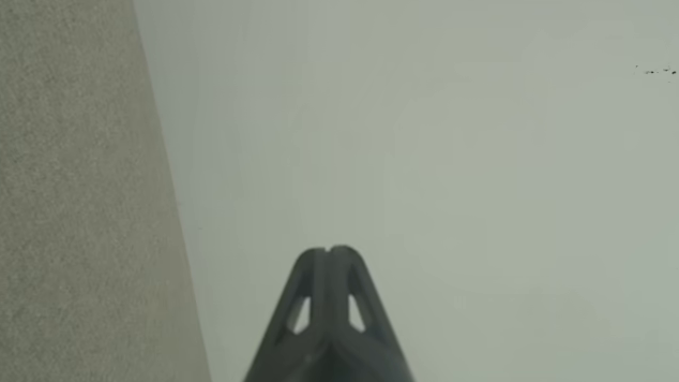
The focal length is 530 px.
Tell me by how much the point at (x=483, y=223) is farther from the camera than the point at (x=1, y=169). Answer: Looks like 47.1 cm.
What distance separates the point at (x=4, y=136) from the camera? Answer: Estimated at 20.9 cm.
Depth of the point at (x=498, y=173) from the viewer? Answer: Depth: 64.2 cm.
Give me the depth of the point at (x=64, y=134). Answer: It's about 25.2 cm away.
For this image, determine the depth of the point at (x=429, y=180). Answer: Its depth is about 64.7 cm.
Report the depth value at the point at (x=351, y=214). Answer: Looks like 67.1 cm.
